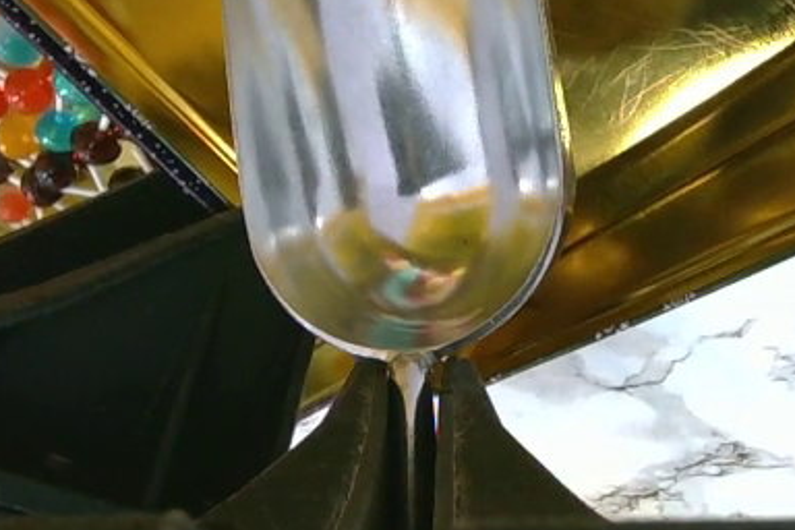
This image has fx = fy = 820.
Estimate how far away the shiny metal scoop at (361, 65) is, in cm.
13.3
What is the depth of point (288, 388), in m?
0.17
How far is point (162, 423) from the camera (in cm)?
15.6
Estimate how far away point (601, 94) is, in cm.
18.2
